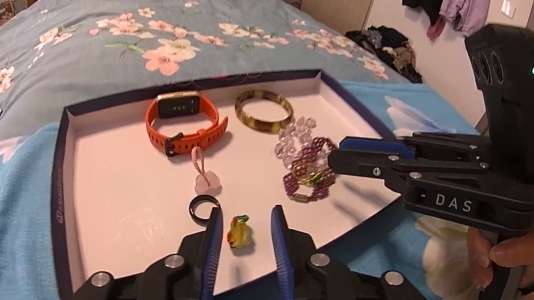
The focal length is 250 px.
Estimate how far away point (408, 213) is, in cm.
19.3
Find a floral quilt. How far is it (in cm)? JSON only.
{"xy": [154, 23], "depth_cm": 61.9}
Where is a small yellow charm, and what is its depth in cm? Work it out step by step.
Position in the image: (239, 235)
Opposite edges: (235, 216), (242, 246)
Size in pixels = √((242 − 235)² + (246 − 216)²) = 31 px
Real size ≈ 1.9 cm
Depth = focal length × real size ÷ size in pixels = 250 × 1.9 ÷ 31 = 15.3 cm
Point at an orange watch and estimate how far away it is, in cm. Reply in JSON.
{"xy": [181, 103], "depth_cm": 22.3}
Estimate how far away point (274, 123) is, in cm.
23.5
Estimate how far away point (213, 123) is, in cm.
22.9
